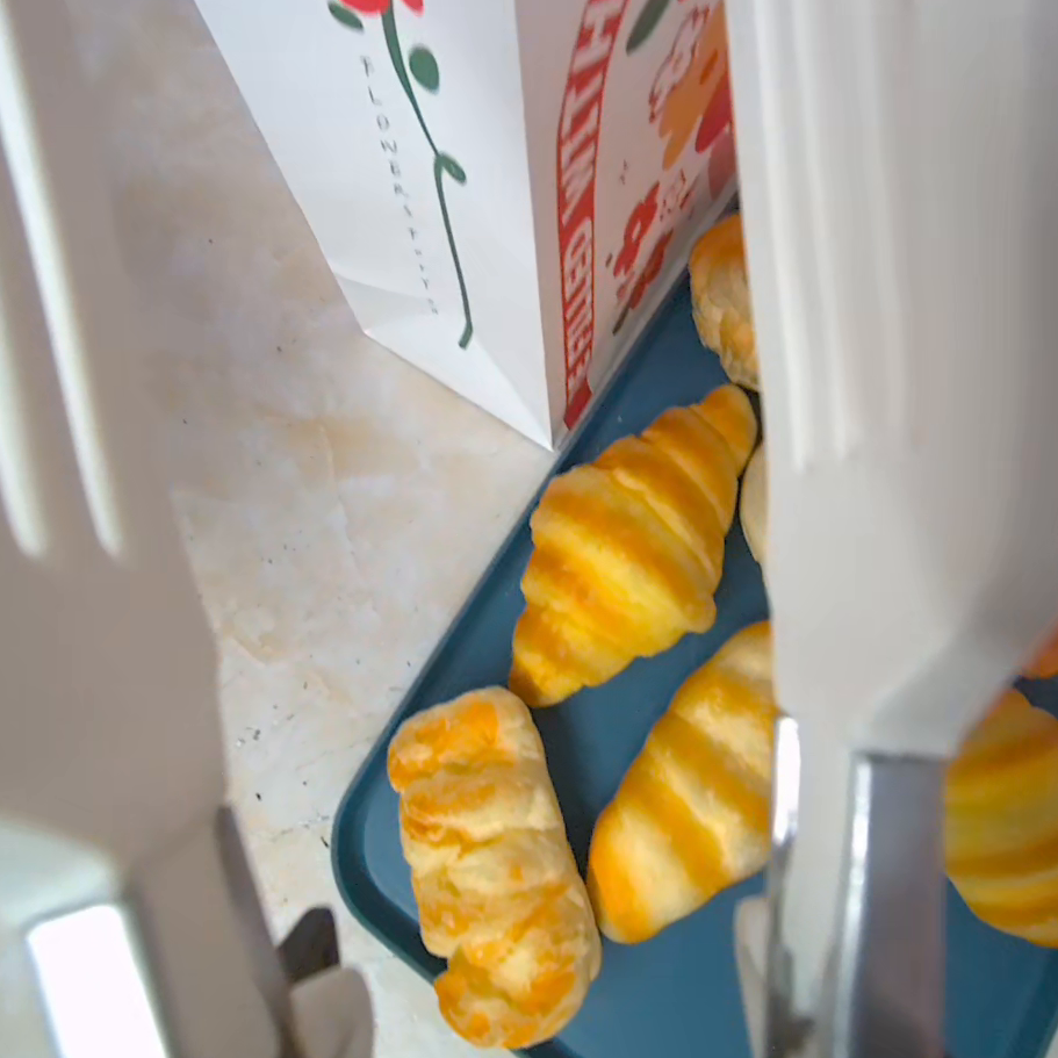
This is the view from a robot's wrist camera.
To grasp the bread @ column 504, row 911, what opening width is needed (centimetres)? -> 5.8 cm wide.
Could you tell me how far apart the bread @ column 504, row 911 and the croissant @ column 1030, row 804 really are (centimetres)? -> Roughly 18.8 cm.
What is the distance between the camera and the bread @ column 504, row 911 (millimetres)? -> Close to 271 mm.
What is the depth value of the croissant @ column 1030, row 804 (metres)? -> That's 0.275 m.
